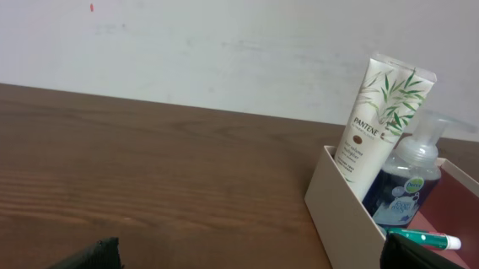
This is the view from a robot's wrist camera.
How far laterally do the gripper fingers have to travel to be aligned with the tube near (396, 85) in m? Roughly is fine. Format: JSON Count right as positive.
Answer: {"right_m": 0.15}
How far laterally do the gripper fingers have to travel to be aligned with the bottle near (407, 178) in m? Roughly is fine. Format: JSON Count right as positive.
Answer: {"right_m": 0.19}
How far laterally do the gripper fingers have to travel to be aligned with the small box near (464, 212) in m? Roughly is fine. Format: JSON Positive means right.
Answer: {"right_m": 0.28}
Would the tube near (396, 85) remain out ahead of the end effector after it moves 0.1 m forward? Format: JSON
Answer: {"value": true}
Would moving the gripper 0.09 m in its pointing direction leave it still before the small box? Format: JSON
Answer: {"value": true}
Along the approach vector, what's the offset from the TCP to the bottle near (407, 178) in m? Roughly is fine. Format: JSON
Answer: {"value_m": 0.20}
